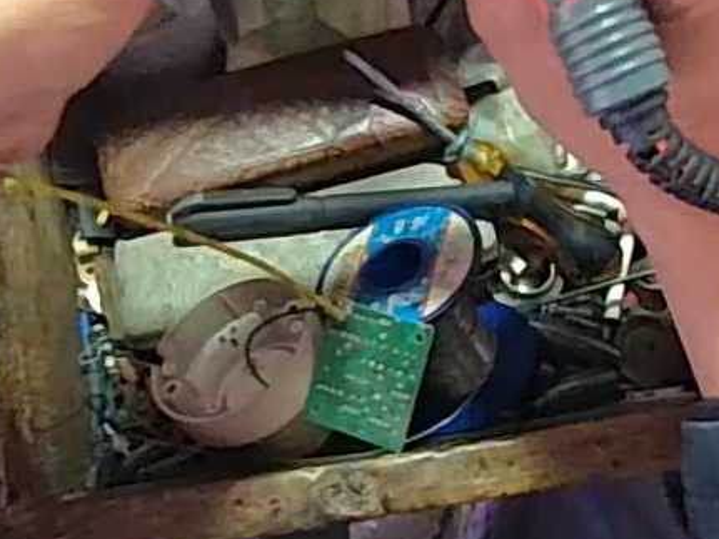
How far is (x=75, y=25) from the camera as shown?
190mm

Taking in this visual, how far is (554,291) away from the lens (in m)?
0.418

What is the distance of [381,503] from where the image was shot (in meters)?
0.321

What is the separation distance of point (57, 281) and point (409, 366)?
0.525 feet

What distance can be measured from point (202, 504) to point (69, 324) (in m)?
0.126

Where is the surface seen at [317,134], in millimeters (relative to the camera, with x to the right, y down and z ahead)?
(-15, -54, 399)

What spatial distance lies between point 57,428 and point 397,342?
0.142 meters

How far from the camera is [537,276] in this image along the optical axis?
1.393ft

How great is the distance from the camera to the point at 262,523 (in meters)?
0.322

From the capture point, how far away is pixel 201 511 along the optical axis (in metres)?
0.322

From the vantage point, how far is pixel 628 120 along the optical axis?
0.195 m

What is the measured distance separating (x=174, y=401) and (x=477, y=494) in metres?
0.114

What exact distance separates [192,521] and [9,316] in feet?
0.329

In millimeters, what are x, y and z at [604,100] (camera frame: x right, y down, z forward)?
(49, -34, 194)

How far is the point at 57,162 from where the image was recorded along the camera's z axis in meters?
0.425

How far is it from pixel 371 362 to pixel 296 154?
102 mm

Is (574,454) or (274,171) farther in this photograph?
(274,171)

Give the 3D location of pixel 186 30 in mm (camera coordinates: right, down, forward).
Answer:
(-68, -96, 408)

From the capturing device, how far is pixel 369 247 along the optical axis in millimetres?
376

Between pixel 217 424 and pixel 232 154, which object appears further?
pixel 232 154
